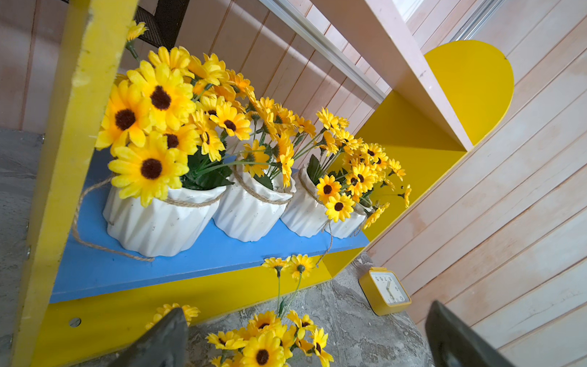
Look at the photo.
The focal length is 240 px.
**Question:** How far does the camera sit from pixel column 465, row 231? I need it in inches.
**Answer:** 27.0 inches.

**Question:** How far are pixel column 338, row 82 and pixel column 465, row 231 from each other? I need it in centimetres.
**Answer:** 54.7 centimetres.

